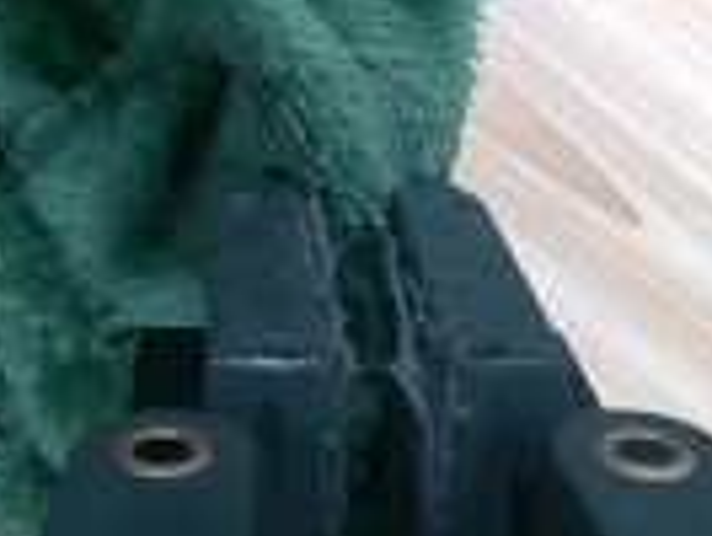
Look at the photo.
[request] In this picture, how far from the camera is point (602, 163)?
1: 15.1 cm
2: 27.1 cm
[reply] 2
[request] Can you tell how far point (297, 233) is from the camera?
1: 2.5 cm
2: 5.9 cm
3: 9.2 cm
4: 3.8 cm
[reply] 3
[request] is point (430, 24) further away than 20 cm from cam
1: No
2: Yes
[reply] 1
[request] Range to point (687, 77)?
1: 15.7 cm
2: 28.6 cm
[reply] 2
[request] Estimate the distance between the camera and point (586, 29).
1: 14.8 cm
2: 28.7 cm
[reply] 2
[request] Between point (602, 163) and point (687, 77), what's the distance?
1: 3.5 cm
2: 1.2 cm
3: 0.7 cm
4: 2.1 cm
[reply] 1
